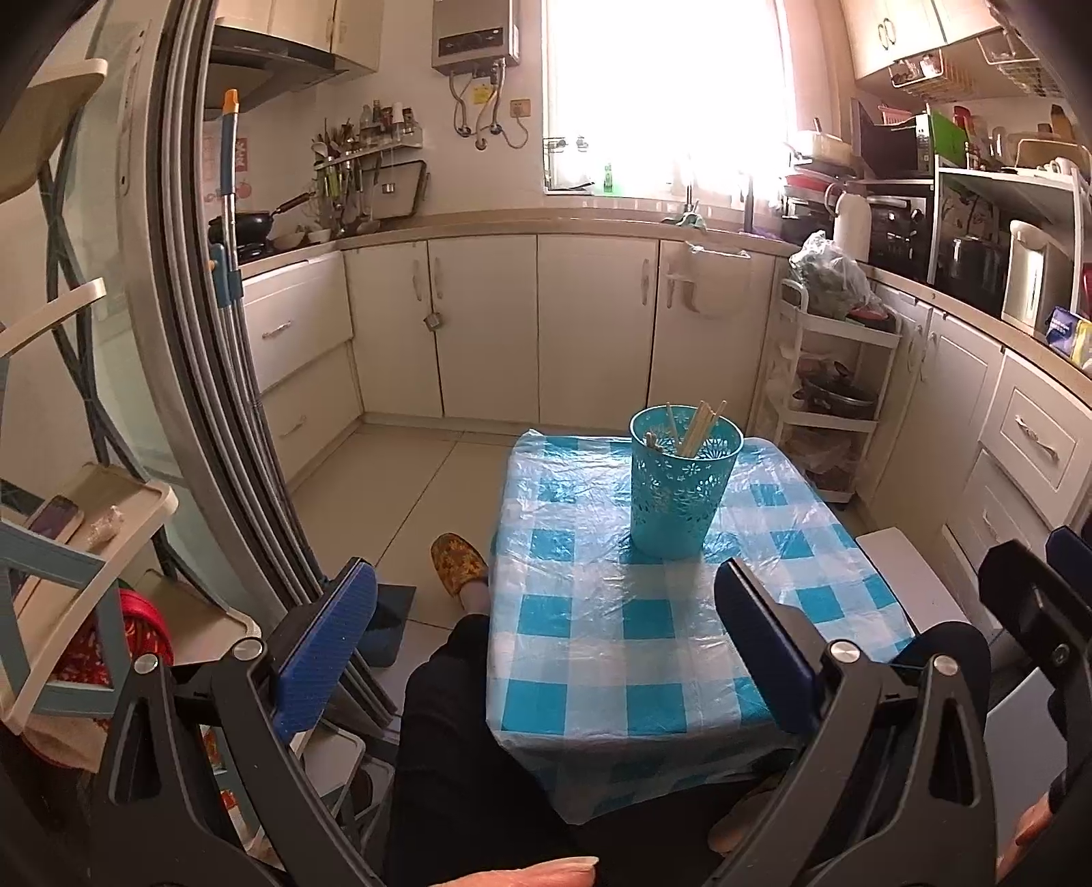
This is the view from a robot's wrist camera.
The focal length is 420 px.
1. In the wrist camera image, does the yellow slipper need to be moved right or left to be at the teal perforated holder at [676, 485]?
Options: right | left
right
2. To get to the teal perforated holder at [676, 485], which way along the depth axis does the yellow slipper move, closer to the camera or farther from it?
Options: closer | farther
closer
